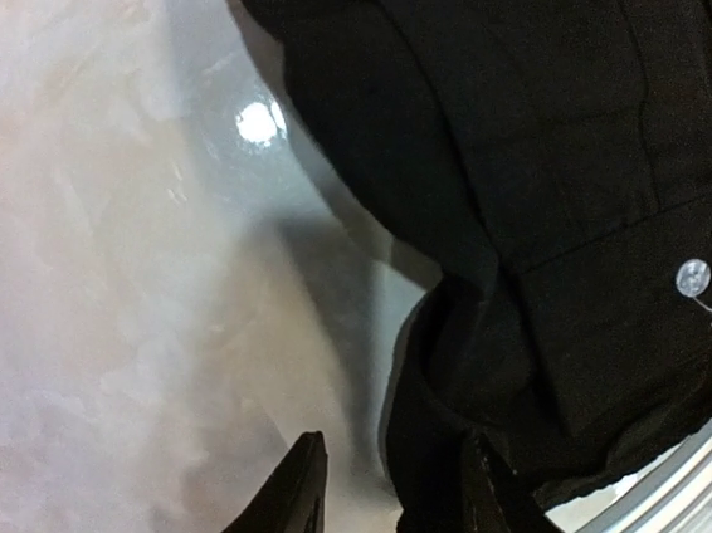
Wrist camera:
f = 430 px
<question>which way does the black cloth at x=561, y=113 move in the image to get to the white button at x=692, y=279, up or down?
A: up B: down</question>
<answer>B</answer>
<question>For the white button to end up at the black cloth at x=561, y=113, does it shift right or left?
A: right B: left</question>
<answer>B</answer>
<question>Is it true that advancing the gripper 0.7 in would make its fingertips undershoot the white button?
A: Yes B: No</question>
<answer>A</answer>
